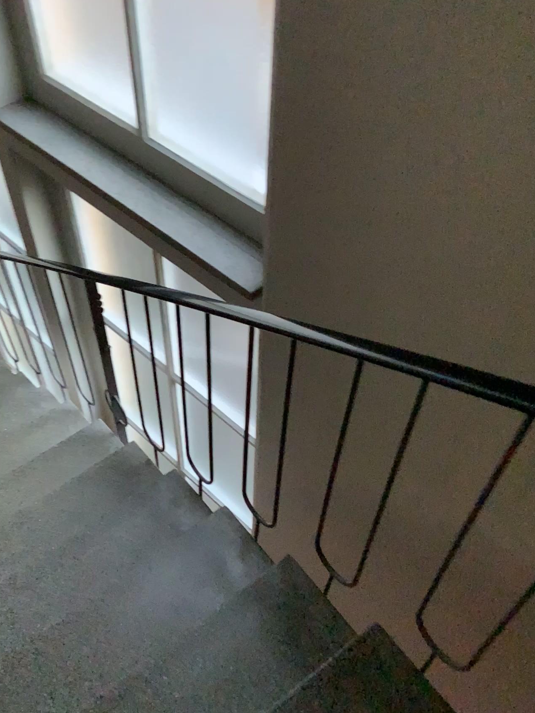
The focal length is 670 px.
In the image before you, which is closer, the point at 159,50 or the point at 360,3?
the point at 360,3

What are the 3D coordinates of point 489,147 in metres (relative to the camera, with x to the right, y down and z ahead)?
(0.39, -0.37, 1.18)

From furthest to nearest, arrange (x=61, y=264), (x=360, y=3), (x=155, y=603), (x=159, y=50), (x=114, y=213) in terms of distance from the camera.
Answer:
(x=61, y=264) > (x=114, y=213) > (x=159, y=50) > (x=155, y=603) > (x=360, y=3)

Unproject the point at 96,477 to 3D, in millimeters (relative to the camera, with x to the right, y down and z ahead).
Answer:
(-688, 487, 2662)

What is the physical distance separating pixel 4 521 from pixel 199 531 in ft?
2.88

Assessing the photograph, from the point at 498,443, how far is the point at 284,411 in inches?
22.2

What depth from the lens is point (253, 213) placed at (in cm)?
214

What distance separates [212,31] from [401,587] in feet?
6.00

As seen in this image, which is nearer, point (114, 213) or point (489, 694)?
point (489, 694)

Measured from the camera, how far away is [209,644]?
1701 mm

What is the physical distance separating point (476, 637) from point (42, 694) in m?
1.29

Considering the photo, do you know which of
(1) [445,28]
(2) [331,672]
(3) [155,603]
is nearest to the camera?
(1) [445,28]

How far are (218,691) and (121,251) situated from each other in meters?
2.33

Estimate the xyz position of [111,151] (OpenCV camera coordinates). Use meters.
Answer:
(-0.61, -0.80, 2.59)

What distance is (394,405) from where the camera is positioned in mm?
1813

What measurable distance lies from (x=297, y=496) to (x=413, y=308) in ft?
3.64

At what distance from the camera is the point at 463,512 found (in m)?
1.83

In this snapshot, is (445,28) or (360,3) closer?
(445,28)

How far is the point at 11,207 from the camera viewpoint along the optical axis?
124 inches

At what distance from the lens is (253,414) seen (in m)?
2.55

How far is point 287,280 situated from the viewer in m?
1.80

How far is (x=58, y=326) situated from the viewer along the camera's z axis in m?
2.86

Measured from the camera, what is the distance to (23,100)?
9.02ft
